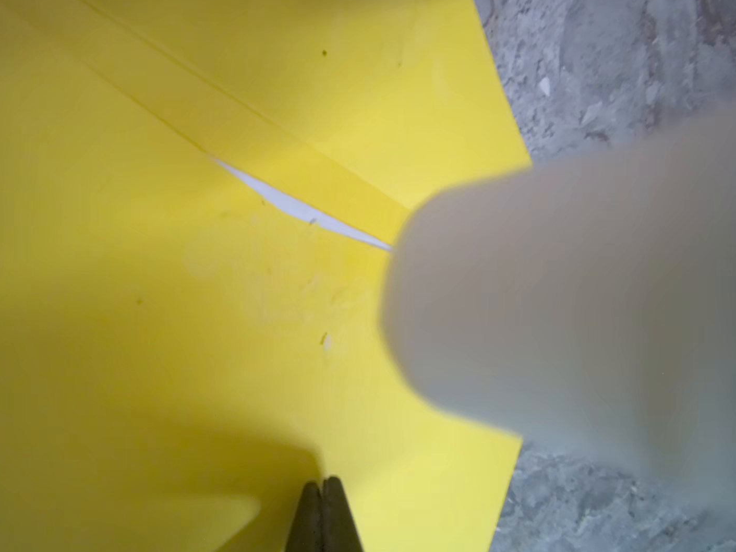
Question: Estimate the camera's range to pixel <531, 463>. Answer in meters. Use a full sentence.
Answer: Pixel <531, 463> appears at a camera distance of 0.141m.

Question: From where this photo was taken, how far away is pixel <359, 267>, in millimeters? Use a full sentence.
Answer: The range from the camera to pixel <359, 267> is 100mm.

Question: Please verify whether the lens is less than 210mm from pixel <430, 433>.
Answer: yes

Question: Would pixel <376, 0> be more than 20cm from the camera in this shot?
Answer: no

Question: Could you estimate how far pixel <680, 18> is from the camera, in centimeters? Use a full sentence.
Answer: The camera is separated from pixel <680, 18> by 18.5cm.

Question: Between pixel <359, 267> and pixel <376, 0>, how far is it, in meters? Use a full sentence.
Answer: The distance from pixel <376, 0> to pixel <359, 267> is 0.069m.

